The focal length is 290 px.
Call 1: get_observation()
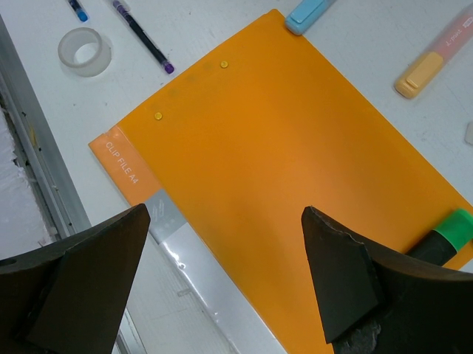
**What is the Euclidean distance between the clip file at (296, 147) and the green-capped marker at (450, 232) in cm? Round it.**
15 cm

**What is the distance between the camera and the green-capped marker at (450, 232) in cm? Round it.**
25 cm

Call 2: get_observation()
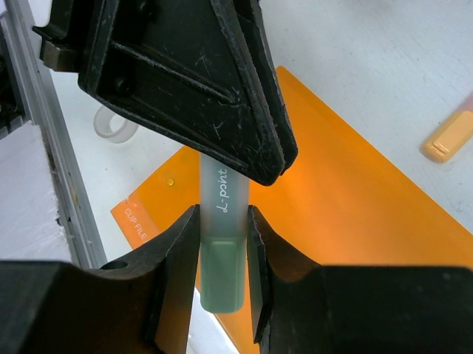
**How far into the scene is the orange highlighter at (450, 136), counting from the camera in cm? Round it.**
24 cm

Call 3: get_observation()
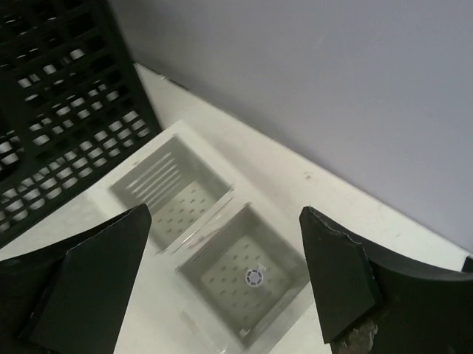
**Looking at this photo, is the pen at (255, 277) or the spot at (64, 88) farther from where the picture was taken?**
the pen at (255, 277)

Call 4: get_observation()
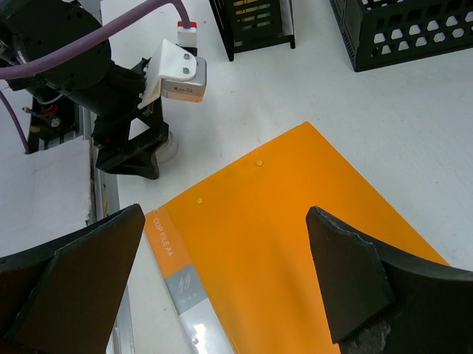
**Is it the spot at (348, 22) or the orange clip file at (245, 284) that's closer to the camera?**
the orange clip file at (245, 284)

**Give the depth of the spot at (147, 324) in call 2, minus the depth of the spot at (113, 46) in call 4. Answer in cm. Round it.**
-52 cm

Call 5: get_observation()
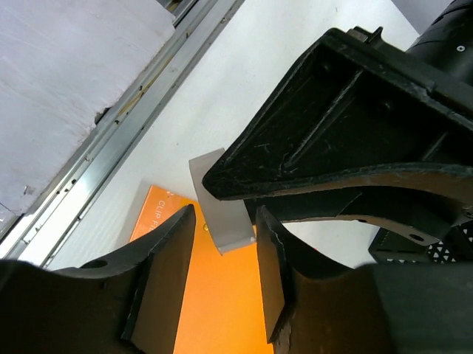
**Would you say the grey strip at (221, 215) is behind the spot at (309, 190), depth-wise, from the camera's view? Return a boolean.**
true

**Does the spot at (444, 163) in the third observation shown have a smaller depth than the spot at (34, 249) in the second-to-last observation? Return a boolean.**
false

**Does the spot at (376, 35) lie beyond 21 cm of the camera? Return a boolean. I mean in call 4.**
true

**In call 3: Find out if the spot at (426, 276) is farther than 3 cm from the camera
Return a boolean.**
true

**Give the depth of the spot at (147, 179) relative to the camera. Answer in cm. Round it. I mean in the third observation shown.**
27 cm

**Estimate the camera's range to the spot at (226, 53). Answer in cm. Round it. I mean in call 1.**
31 cm

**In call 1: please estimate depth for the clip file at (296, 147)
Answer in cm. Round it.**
28 cm

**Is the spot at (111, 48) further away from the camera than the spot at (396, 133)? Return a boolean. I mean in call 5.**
true

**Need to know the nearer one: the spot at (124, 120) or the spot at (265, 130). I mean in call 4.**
the spot at (124, 120)

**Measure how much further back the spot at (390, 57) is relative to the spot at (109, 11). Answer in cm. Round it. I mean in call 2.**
19 cm

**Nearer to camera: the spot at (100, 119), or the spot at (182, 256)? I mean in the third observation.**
the spot at (182, 256)

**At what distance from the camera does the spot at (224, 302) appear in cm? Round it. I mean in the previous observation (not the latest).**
29 cm

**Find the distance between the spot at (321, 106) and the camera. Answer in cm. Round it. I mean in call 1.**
29 cm

